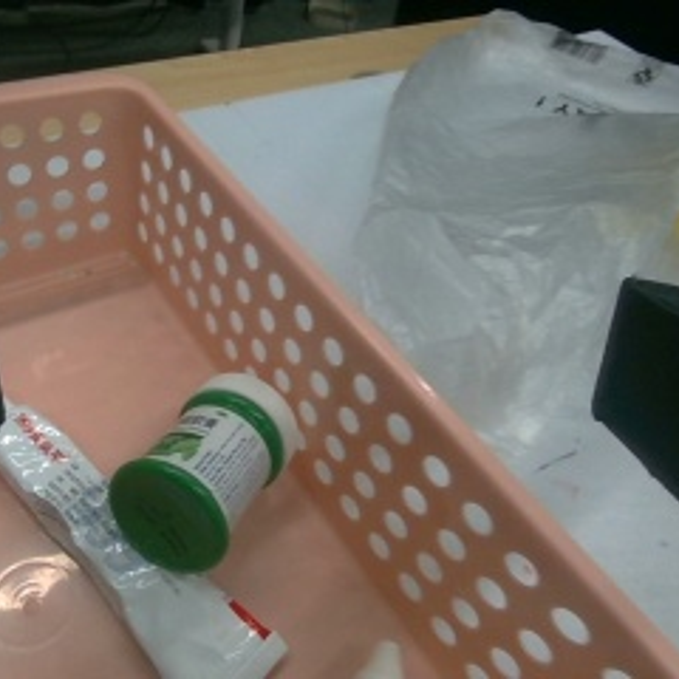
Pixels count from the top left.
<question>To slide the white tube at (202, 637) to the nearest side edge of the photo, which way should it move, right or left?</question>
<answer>left</answer>
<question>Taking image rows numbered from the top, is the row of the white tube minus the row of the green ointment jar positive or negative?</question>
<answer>positive</answer>
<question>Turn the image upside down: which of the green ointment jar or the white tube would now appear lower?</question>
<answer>the green ointment jar</answer>
